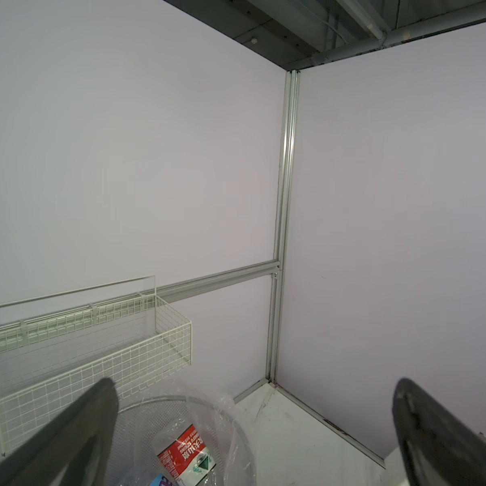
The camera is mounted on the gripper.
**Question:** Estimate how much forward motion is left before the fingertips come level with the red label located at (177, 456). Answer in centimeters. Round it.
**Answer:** 17

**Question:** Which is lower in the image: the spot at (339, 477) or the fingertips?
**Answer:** the spot at (339, 477)

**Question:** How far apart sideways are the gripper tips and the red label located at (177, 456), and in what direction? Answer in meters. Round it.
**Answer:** left 0.12

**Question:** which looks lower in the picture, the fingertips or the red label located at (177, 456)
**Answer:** the red label located at (177, 456)

